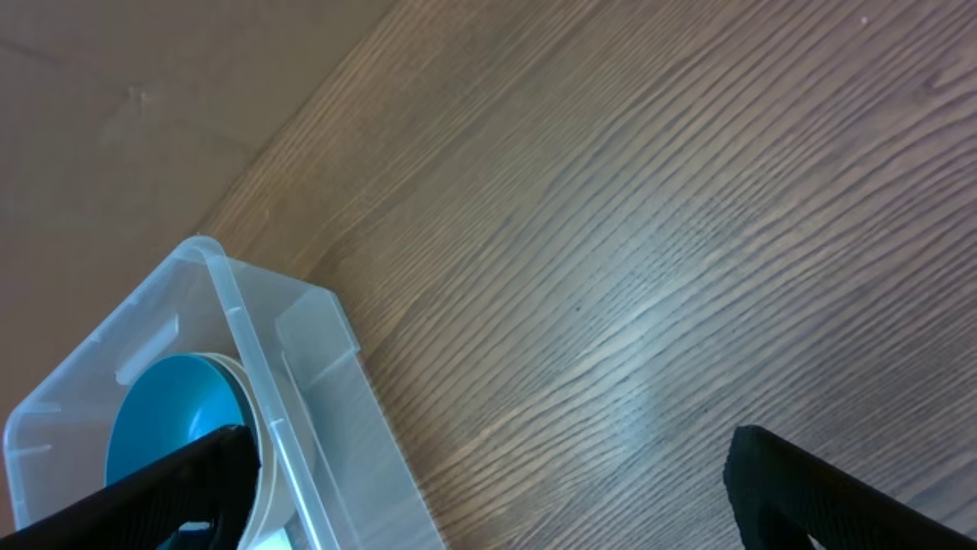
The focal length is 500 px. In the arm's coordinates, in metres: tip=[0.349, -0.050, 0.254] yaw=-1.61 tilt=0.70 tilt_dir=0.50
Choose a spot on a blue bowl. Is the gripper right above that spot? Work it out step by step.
Blue bowl: pixel (185, 399)
Where the gripper would land: (642, 382)
Offset right in the picture ≈ -0.381 m
Offset up in the picture ≈ -0.024 m
Picture right, in the arm's axes = (cos(yaw), sin(yaw)) = (cos(-1.61), sin(-1.61)) = (-0.039, -0.999)
Picture up, in the arm's axes = (-sin(yaw), cos(yaw)) = (0.999, -0.039)
Move = offset right × picture right + offset up × picture up = -0.381 × (-0.039, -0.999) + (-0.024) × (0.999, -0.039) = (-0.009, 0.382) m
New position = tip + move = (0.349, -0.050) + (-0.009, 0.382) = (0.340, 0.332) m
Distance to move = √((-0.009)² + 0.382²) = 0.382 m
Lined up (within 0.02 m)? 0.382 ≥ 0.02, so no
